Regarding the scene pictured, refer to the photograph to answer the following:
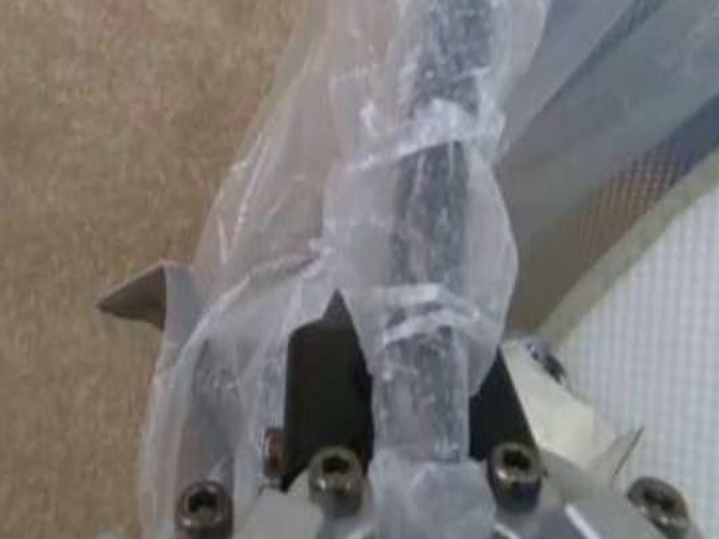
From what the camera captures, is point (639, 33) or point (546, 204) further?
point (546, 204)

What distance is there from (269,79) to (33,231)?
17.4cm

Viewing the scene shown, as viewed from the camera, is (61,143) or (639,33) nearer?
(639,33)

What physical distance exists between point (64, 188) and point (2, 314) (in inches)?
2.70

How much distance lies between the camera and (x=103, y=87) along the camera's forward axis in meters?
0.419

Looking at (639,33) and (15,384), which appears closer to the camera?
(639,33)

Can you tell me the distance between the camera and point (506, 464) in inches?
4.00

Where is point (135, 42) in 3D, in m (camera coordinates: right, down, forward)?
(-0.150, -0.114, 0.439)

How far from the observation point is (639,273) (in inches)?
8.01

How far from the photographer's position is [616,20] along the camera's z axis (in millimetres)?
172

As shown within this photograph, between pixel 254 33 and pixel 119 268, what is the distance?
169 millimetres

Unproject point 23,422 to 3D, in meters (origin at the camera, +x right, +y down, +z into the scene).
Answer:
(-0.175, 0.059, 0.330)

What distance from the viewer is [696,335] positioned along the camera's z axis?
0.193 m

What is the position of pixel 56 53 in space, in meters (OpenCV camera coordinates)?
(-0.196, -0.105, 0.419)

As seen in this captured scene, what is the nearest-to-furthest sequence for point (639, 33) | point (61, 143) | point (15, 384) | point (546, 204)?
point (639, 33)
point (546, 204)
point (15, 384)
point (61, 143)

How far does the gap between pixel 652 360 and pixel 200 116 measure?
0.313 m

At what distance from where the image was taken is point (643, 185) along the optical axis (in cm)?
20.0

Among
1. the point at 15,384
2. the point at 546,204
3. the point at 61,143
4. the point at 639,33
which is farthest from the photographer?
the point at 61,143

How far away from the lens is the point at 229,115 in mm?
437

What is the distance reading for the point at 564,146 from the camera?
0.632ft

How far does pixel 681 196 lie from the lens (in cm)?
19.6

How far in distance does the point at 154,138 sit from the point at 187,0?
9.4 cm
